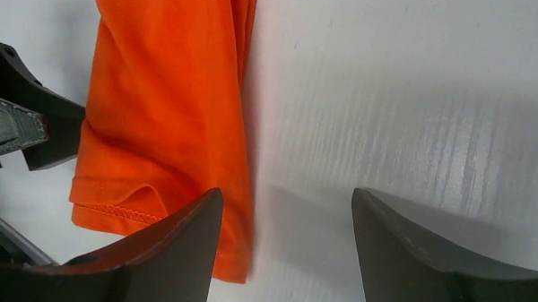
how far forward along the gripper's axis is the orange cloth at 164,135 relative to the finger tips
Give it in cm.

About 7.0 cm

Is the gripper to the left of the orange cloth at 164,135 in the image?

Nope

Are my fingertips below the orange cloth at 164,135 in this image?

Yep

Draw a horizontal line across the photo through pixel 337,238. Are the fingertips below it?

Nope

